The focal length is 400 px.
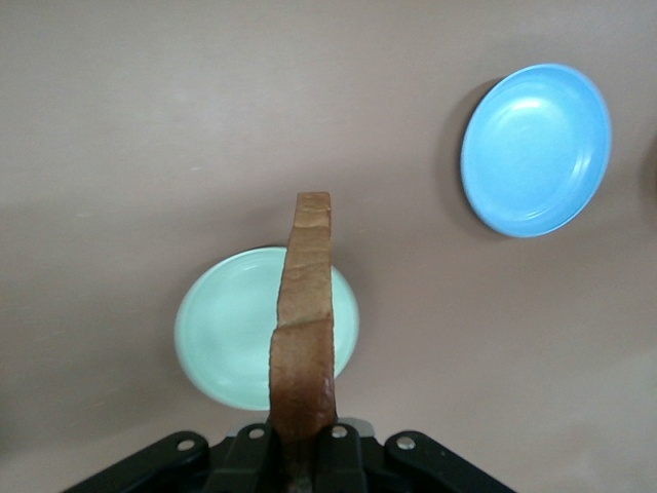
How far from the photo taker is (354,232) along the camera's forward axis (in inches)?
18.50

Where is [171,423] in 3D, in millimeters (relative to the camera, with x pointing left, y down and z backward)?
(195, 211, -483)

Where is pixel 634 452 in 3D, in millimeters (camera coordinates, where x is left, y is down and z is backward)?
(-522, 347, -680)

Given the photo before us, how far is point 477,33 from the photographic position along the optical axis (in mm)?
441

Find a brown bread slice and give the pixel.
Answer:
(306, 330)

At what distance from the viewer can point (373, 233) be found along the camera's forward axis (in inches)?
18.71

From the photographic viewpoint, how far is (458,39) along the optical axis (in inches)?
17.24

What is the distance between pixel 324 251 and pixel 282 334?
0.144ft

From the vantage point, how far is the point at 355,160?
448 mm

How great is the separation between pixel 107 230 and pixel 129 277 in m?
0.055

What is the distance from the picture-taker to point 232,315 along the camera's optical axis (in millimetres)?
458

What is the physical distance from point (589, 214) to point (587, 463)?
0.434m

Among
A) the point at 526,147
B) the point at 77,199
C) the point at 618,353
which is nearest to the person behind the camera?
the point at 77,199

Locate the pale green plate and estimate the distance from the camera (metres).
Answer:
(221, 330), 0.459 metres

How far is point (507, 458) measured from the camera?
61.9 centimetres

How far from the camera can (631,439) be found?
670mm

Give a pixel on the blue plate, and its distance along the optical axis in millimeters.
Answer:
(536, 150), 486 millimeters

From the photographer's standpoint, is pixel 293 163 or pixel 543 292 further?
pixel 543 292

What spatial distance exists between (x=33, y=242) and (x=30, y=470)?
273 mm

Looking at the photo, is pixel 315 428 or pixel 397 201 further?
pixel 397 201
